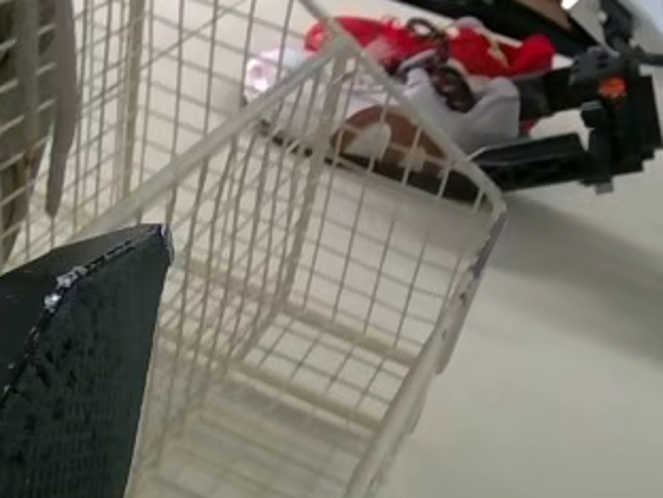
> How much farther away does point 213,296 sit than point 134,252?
about 23.7 centimeters
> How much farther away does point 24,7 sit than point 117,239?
about 10.3 centimeters
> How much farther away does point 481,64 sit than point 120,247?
about 40.9 centimeters
